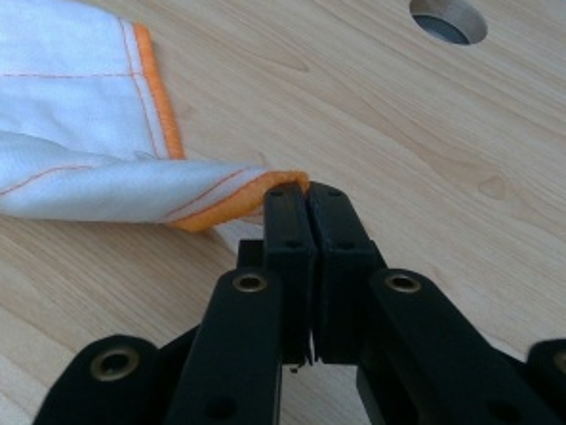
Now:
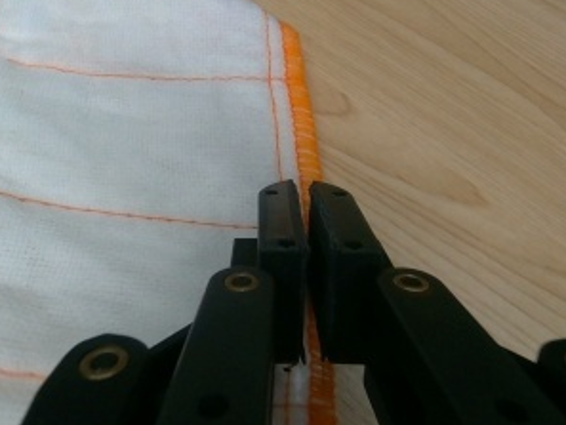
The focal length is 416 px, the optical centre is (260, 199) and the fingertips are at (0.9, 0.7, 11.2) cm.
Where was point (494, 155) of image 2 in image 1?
[378, 194]
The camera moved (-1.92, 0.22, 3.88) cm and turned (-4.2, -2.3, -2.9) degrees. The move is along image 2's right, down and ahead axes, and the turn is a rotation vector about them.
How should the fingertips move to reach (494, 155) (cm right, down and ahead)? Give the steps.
Same point in image 1: (378, 194)
Lens distortion: small
Corrected for the turn = (378, 194) rotated by (4.2, 2.3, 2.9) degrees = (398, 170)
Disparity in x = 398 − 494 = -96 px
Pixels from centre = 398 − 260 = 138 px
Depth = (focal length × move right − pixels from centre × move ahead) ÷ disparity = (416 × (-1.92) − 138 × 3.88) ÷ (-96) = (-798.72 − 535.44) ÷ (-96) = -1334.16 ÷ (-96) = 13.9 cm
Right of the camera = (x − centre x) × depth ÷ focal length = (494 − 260) × 13.9 ÷ 416 = 7.8 cm
Down from the camera = (y − centre y) × depth ÷ focal length = (155 − 199) × 13.9 ÷ 416 = -1.5 cm
From the fingertips = (right, down, depth) − fingertips = (7.8, -1.5, 13.9) − (0.9, 0.7, 11.2) = (6.9, -2.2, 2.7) cm
Is that point where the fingertips would close? no
